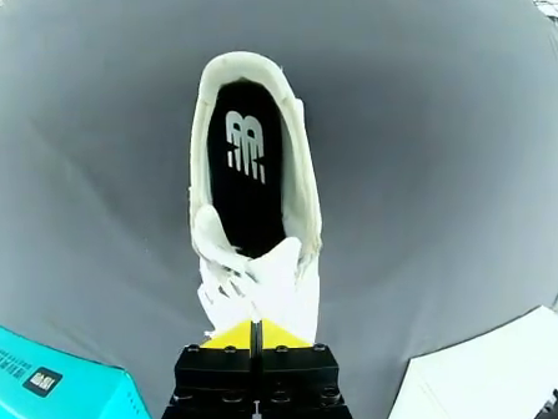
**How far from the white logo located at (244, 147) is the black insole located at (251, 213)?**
Around 5.2 centimetres.

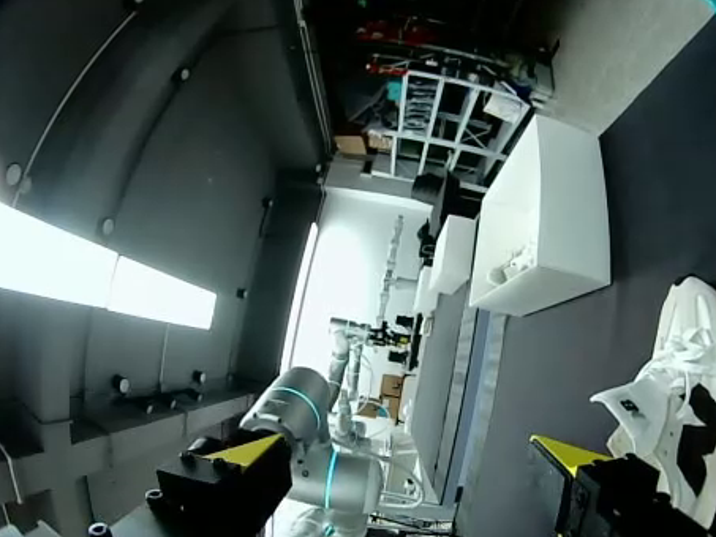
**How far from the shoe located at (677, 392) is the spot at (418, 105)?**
Around 377.7 centimetres.

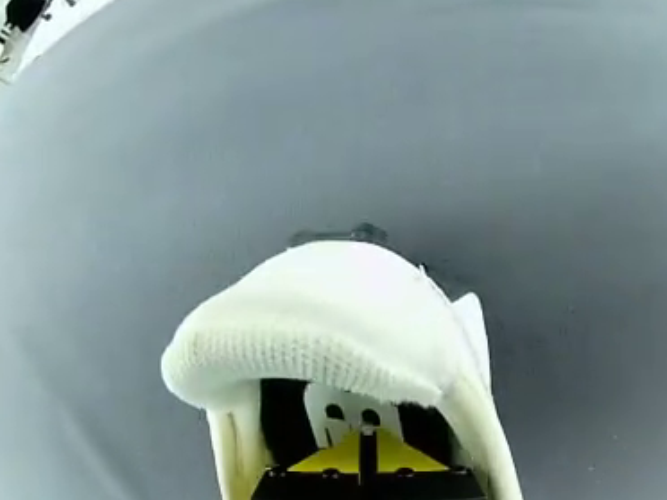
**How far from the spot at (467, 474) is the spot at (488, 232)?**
Around 11.3 centimetres.

